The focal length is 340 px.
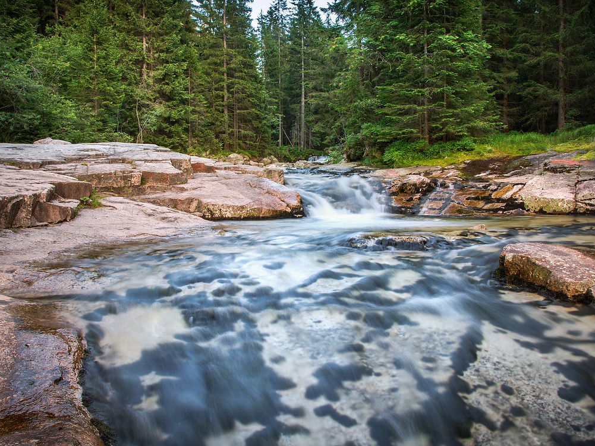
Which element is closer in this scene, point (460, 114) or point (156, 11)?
point (460, 114)

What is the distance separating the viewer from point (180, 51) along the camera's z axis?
2351cm

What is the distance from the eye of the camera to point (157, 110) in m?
21.6

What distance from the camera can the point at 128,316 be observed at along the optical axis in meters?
3.26

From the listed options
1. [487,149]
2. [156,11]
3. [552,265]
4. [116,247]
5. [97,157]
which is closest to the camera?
[552,265]

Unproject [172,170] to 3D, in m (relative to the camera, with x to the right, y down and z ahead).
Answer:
(-3.43, -1.44, 9.39)

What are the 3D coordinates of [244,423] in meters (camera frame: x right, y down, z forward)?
(-0.35, 1.33, 2.25)

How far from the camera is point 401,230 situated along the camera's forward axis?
22.6 ft

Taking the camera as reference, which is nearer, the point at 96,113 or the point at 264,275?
the point at 264,275

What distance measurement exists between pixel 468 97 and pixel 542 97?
32.7 ft

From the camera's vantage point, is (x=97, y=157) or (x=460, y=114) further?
(x=460, y=114)

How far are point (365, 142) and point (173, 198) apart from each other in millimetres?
11323

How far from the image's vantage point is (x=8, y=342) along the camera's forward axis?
2188 mm

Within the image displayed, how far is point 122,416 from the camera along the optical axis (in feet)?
7.05

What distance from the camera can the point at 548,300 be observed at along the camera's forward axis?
3.46 metres

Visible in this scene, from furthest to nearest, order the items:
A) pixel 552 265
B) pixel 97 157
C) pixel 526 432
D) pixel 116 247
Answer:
1. pixel 97 157
2. pixel 116 247
3. pixel 552 265
4. pixel 526 432

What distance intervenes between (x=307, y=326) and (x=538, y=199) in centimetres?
806

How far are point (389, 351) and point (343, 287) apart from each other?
132cm

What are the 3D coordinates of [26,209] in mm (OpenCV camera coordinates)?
(-4274, -216, 5480)

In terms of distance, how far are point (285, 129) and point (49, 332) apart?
47.9 m

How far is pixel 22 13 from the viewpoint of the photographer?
22.3 m

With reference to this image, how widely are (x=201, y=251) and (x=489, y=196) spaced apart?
787cm

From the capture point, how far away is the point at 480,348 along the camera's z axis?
291 cm
